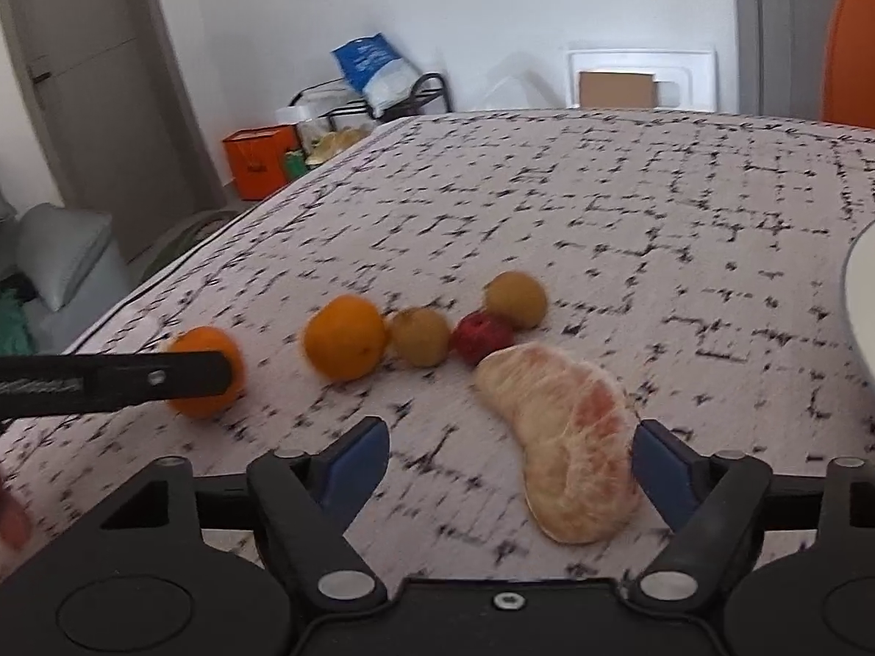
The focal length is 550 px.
Based on real dimensions, which is larger, the peeled segment or the yellow-brown fruit at 515,296?
Answer:
peeled segment
Toward the yellow-brown fruit at 515,296, does the peeled segment need to move up or down in the image?
Answer:
up
Relative to the yellow-brown fruit at 515,296, how far left/right, up/down and forward/back is the small red fruit at 479,332, using the camera's directions? Report lengths in millimeters. Count left and up and forward as positive.
Answer:
[15, -15, -12]
